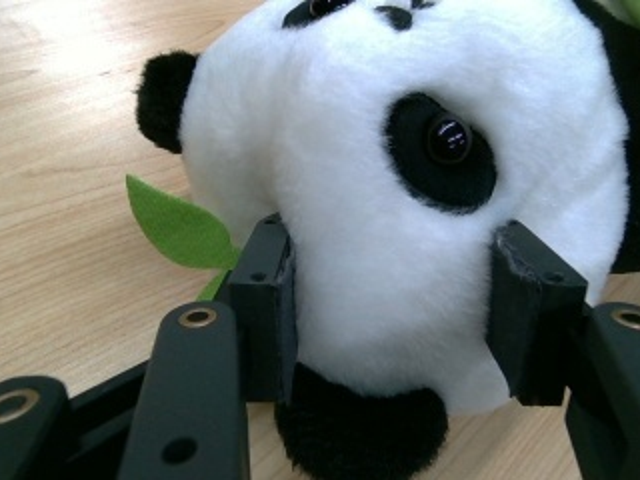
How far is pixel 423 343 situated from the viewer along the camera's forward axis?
0.081m

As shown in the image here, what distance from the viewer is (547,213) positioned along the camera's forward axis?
83 mm

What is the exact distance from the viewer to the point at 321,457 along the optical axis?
0.076m

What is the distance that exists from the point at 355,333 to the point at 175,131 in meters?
0.068

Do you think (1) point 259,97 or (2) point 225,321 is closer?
(2) point 225,321

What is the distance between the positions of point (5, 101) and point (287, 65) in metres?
0.168

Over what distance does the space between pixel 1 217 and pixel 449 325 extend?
0.528 ft

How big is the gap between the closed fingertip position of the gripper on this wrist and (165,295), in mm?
82

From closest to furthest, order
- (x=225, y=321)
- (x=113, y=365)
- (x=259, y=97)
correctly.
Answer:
(x=225, y=321)
(x=259, y=97)
(x=113, y=365)

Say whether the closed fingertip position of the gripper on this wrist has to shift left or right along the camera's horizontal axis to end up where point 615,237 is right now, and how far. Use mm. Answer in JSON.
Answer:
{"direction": "right", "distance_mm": 47}

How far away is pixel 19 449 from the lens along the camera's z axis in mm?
49

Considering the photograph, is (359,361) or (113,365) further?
(113,365)

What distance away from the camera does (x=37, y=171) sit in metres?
0.173

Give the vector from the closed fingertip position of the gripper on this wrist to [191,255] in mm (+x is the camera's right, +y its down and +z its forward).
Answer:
(-55, 3, 24)

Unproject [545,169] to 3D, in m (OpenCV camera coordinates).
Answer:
(0.042, -0.013, 0.079)

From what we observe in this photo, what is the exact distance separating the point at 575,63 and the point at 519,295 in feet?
0.169

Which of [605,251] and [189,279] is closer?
[605,251]

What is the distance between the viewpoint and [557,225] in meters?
0.085

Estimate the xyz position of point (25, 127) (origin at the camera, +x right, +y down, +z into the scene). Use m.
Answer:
(-0.121, -0.046, 0.184)

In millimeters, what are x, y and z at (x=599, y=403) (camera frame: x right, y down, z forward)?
(40, 24, 60)

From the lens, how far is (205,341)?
0.064 m

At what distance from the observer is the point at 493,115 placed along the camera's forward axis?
0.253ft

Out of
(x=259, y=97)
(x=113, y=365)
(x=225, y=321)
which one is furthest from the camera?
(x=113, y=365)

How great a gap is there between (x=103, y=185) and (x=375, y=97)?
132 mm

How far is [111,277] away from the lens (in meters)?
0.153

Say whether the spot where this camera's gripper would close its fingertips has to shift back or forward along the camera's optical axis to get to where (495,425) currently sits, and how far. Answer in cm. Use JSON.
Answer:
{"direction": "forward", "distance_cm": 3.4}
